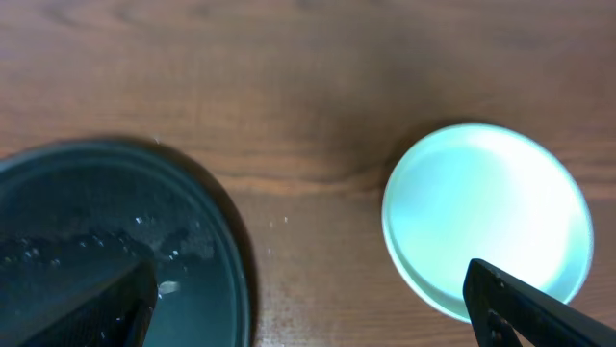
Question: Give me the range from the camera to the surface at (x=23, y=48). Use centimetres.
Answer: Around 39.1 cm

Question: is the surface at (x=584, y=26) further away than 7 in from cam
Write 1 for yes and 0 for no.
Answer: 1

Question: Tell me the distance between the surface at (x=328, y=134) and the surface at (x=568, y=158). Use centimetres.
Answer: Around 26.4 cm

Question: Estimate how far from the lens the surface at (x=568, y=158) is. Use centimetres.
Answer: Around 33.9 cm

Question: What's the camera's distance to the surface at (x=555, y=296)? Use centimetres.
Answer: Around 28.5 cm

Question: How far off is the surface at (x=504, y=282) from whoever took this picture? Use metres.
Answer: Around 0.077 m

